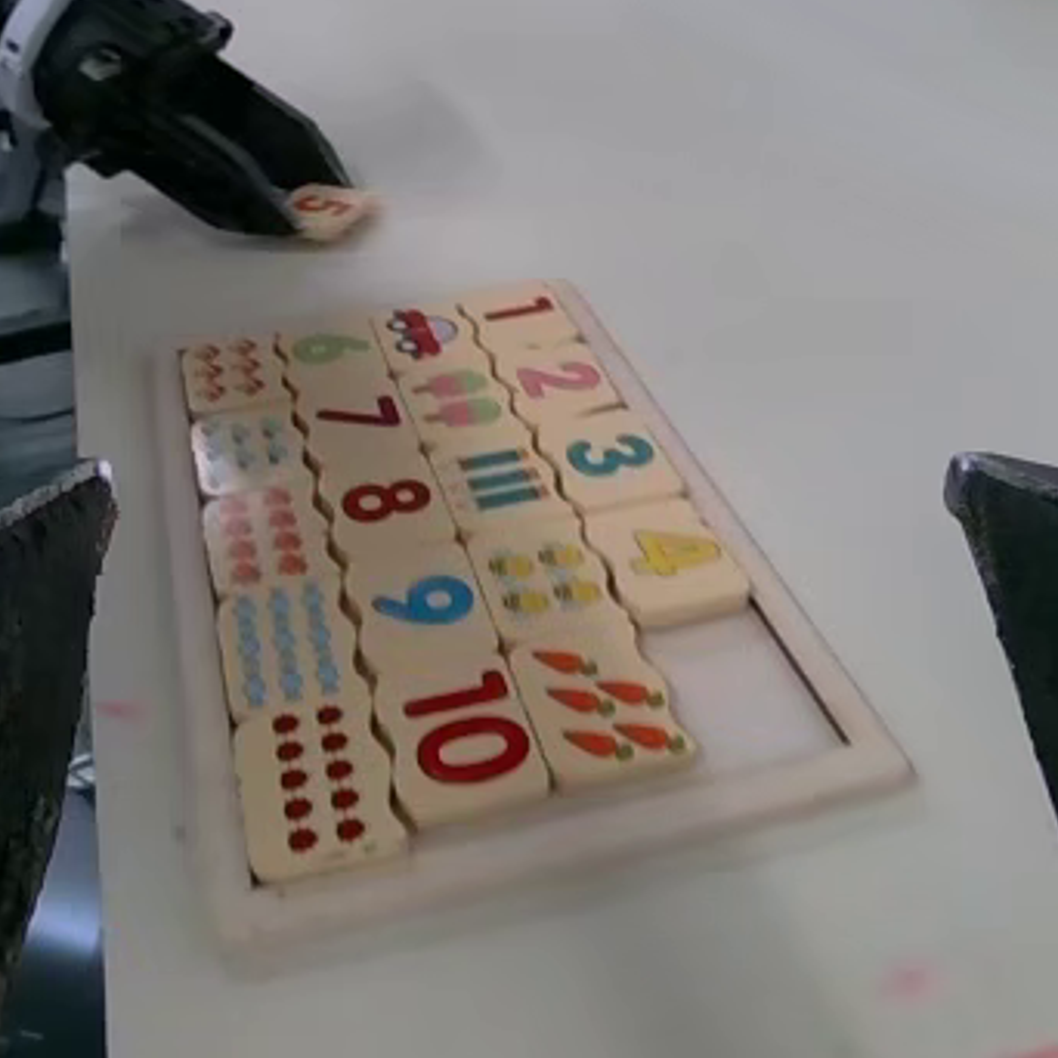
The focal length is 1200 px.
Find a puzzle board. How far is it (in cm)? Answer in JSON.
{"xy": [490, 645], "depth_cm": 25.0}
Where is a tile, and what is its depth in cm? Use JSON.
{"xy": [675, 573], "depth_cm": 26.2}
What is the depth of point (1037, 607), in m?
0.089
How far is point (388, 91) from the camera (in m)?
0.532
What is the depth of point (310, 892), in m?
0.209
